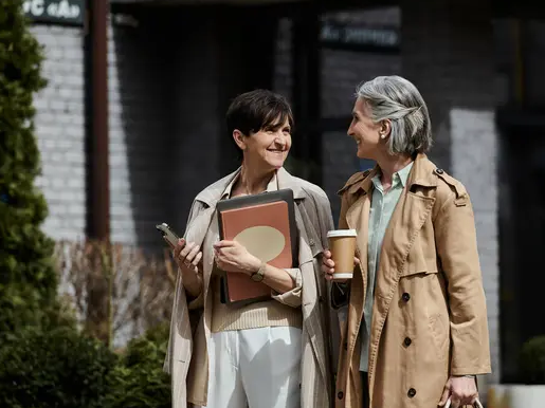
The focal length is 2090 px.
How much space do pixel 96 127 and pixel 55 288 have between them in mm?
4894

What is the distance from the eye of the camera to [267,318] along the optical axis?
24.1ft

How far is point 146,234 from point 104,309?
10.3 feet

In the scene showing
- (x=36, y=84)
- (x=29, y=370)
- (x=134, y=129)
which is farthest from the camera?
(x=134, y=129)

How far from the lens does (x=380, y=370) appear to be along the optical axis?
6.87 metres

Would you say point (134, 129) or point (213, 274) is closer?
point (213, 274)

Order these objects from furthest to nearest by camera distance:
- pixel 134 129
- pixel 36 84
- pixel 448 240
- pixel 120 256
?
pixel 134 129 → pixel 120 256 → pixel 36 84 → pixel 448 240

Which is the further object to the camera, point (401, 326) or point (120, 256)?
point (120, 256)

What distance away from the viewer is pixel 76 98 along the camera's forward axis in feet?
57.9

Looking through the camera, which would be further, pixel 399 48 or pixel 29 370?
pixel 399 48

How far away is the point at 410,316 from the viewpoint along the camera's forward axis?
6.81m

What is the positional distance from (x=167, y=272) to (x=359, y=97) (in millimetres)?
8595

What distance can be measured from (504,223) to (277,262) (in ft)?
33.5

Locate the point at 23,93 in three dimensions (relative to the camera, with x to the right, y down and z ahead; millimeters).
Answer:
(-1501, -667, 12644)

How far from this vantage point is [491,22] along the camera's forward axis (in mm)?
16575

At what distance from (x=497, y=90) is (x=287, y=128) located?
962 cm

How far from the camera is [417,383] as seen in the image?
6781mm

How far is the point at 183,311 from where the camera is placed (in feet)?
25.0

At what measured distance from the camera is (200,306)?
25.1 ft

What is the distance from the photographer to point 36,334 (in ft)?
36.9

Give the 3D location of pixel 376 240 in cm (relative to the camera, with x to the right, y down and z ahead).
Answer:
(35, 12, 700)

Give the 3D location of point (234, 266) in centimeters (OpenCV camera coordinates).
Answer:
(-13, 22, 717)

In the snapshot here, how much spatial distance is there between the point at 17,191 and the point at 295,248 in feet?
17.3
